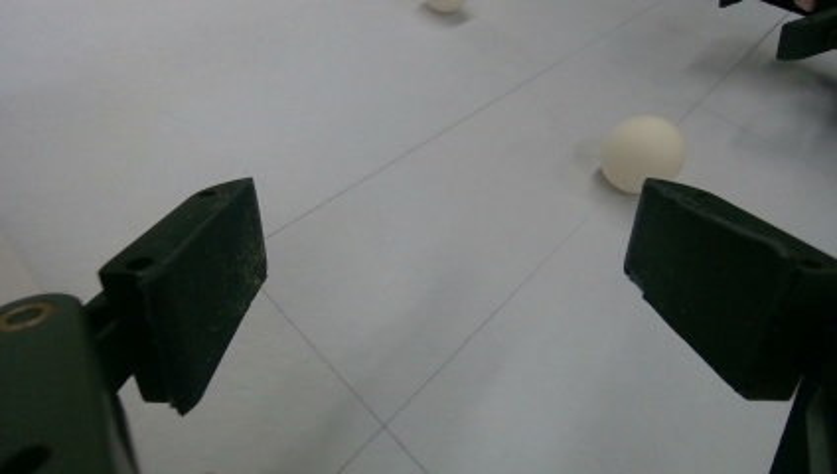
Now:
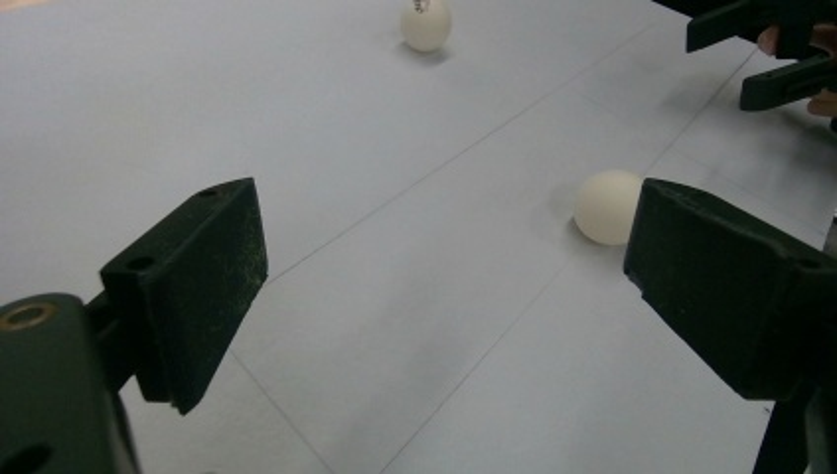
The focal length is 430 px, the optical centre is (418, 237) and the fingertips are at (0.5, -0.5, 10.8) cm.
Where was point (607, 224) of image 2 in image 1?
[637, 170]
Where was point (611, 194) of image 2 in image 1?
[643, 139]
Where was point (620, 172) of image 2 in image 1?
[652, 118]
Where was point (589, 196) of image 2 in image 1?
[619, 142]
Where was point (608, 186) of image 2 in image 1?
[640, 132]
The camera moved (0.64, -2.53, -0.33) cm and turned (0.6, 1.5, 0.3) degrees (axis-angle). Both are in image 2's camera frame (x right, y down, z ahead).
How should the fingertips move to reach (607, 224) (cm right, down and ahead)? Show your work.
Match in image 1: (637, 170)
Lens distortion: small
Without the rotation = (637, 170) rotated by (-0.6, -1.5, -0.3) degrees = (622, 174)
Disparity in y = 174 - 224 = -50 px
Pixels from centre = 174 - 237 = -63 px
Depth = (focal length · move down - pixels from centre · move ahead) / disparity = (430 · (-2.53) - (-63) · (-0.33)) / (-50) = (-1087.9 - 20.79) / (-50) = -1108.69 / (-50) = 22.2 cm
Right of the camera = (x - centre x) · depth / focal length = (607 - 418) · 22.2 / 430 = 9.8 cm
Down from the camera = (y - centre y) · depth / focal length = (224 - 237) · 22.2 / 430 = -0.7 cm
Offset = (right, down, depth) - fingertips = (9.8, -0.7, 22.2) - (0.5, -0.5, 10.8) = (9.3, -0.2, 11.4) cm
If I closed now, would that point be between the fingertips? no
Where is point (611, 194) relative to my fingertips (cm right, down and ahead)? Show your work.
Match in image 1: (643, 139)
Lens distortion: small
Without the rotation = (643, 139) rotated by (-0.6, -1.5, -0.3) degrees = (628, 144)
Disparity in y = 144 - 194 = -50 px
Pixels from centre = 144 - 237 = -93 px
Depth = (focal length · move down - pixels from centre · move ahead) / disparity = (430 · (-2.53) - (-93) · (-0.33)) / (-50) = (-1087.9 - 30.69) / (-50) = -1118.59 / (-50) = 22.4 cm
Right of the camera ≈ 10.2 cm
Down from the camera ≈ -2.2 cm
Offset = (right, down, depth) - fingertips = (10.2, -2.2, 22.4) - (0.5, -0.5, 10.8) = (9.7, -1.7, 11.6) cm
If I closed now, would that point be between the fingertips? no
